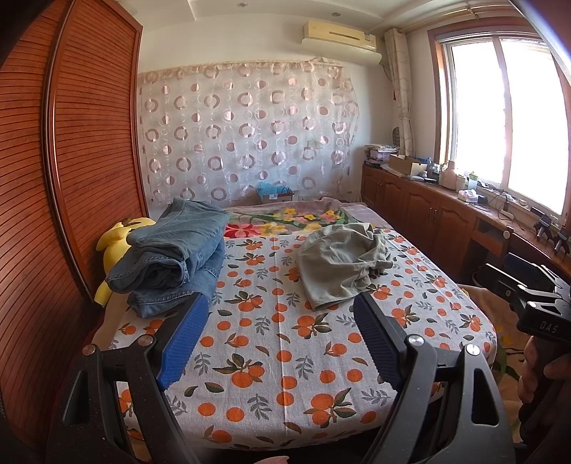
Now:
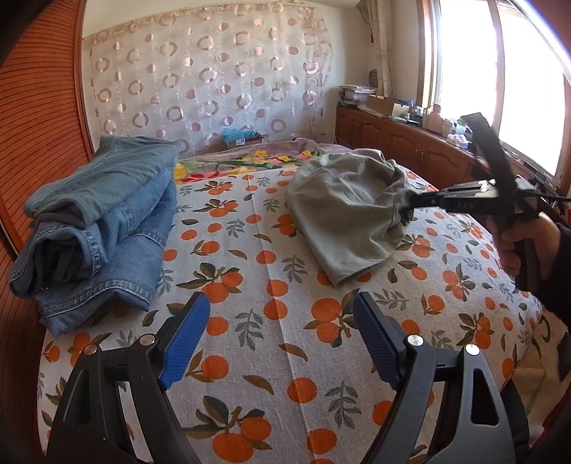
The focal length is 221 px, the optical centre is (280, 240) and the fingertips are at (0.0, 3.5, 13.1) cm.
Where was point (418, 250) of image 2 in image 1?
[378, 295]
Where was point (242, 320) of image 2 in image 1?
[259, 321]
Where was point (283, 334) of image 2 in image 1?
[280, 329]
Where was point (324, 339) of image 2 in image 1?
[301, 334]
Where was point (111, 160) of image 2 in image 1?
[186, 220]
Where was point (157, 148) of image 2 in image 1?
[216, 216]
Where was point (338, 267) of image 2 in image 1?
[316, 299]
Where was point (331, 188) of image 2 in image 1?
[323, 253]
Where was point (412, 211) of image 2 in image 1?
[382, 269]
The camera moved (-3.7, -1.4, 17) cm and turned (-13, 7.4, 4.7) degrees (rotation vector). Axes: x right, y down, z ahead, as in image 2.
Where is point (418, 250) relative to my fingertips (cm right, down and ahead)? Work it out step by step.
Same point in image 1: (378, 295)
Lens distortion: too large to triangulate
Depth by eye: about 24.1 cm
Right of the camera: about 17.6 cm
Down from the camera: about 1.3 cm
From the fingertips = (right, down, depth) - fingertips = (17.6, 1.3, 24.1) - (0.0, 3.5, 13.1) = (17.6, -2.2, 11.0) cm
Between the fingers? no
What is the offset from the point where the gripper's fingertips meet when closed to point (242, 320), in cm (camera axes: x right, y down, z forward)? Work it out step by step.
Same point in image 1: (259, 321)
Lens distortion: small
Corrected for the turn = (259, 321) rotated by (13, -7.4, -4.7) degrees = (236, 271)
Disparity in y = 271 - 320 = -49 px
Pixels from centre = 271 - 240 = 31 px
Depth = (focal length * move down - pixels from centre * move ahead) / disparity = (221 * (-1.4) - 31 * 17) / (-49) = (-309.4 - 527) / (-49) = -836.4 / (-49) = 17.1 cm
Right of the camera: about -3.1 cm
Down from the camera: about 6.5 cm
From the fingertips = (right, down, depth) - fingertips = (-3.1, 6.5, 17.1) - (0.0, 3.5, 13.1) = (-3.1, 3.0, 4.0) cm
Between the fingers? no
